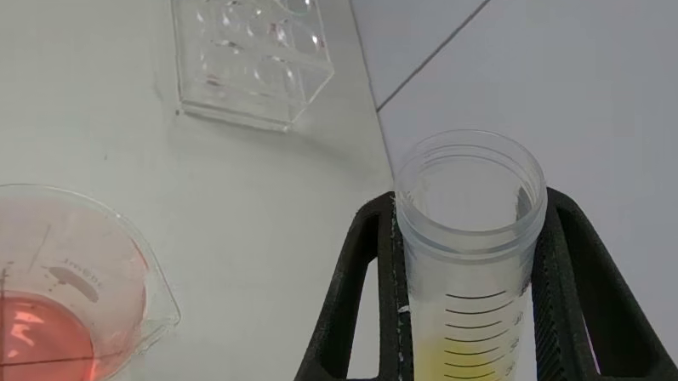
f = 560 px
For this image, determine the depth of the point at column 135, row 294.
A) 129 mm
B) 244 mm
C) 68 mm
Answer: B) 244 mm
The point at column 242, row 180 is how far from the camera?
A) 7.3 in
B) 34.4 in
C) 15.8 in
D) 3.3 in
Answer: C) 15.8 in
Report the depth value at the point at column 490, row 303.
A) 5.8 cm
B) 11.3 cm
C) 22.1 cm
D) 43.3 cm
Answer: B) 11.3 cm
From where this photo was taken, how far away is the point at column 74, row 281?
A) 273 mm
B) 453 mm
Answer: A) 273 mm
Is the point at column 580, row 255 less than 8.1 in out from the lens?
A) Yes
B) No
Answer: A) Yes
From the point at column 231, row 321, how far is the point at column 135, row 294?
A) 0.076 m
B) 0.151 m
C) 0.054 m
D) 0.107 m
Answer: D) 0.107 m
